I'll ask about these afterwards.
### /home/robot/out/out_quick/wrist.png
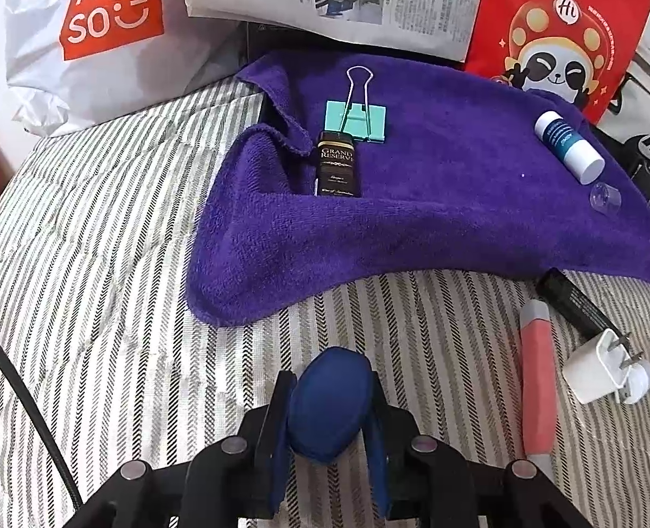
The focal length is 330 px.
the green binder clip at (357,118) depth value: 22cm
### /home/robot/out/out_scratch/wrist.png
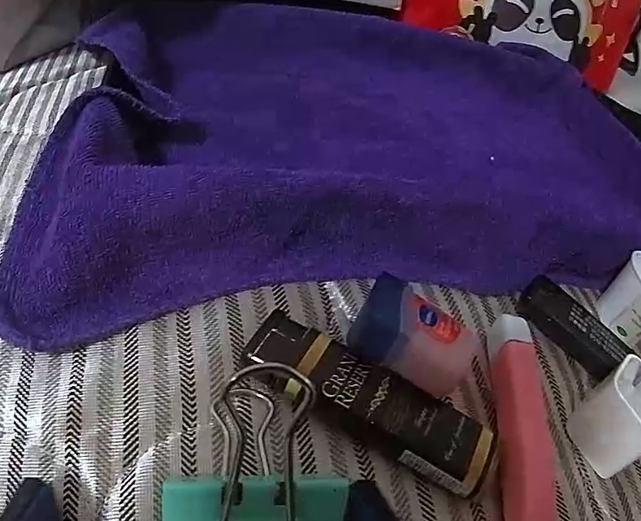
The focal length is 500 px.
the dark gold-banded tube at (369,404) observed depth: 13cm
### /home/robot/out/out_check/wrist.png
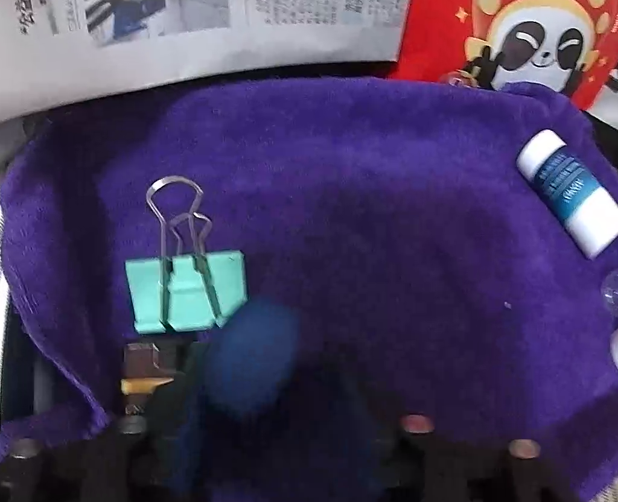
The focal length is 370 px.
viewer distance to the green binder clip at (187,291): 12cm
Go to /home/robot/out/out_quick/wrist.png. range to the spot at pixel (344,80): 26cm
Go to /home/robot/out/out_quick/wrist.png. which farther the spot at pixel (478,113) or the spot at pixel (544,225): the spot at pixel (478,113)
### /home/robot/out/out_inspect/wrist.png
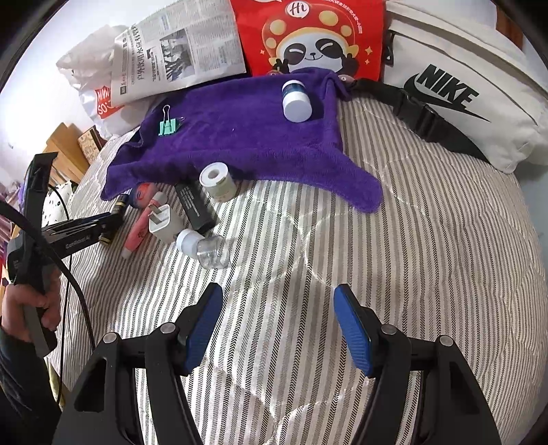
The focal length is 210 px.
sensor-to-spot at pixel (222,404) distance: 12cm
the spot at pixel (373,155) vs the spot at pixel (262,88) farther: the spot at pixel (262,88)
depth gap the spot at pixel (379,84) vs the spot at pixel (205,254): 7cm
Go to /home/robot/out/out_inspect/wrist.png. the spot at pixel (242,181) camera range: 22cm
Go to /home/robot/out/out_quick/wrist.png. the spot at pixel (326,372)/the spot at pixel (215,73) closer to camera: the spot at pixel (326,372)
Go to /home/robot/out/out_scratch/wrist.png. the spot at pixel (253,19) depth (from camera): 29cm
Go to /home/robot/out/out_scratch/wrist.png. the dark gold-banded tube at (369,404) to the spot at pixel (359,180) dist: 7cm
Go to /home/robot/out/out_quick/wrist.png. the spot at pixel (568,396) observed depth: 13cm
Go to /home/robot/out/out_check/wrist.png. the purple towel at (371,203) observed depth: 17cm
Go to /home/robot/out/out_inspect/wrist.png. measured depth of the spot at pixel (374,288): 15cm
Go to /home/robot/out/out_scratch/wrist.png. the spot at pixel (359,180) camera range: 16cm
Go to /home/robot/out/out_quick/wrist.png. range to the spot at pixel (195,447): 11cm
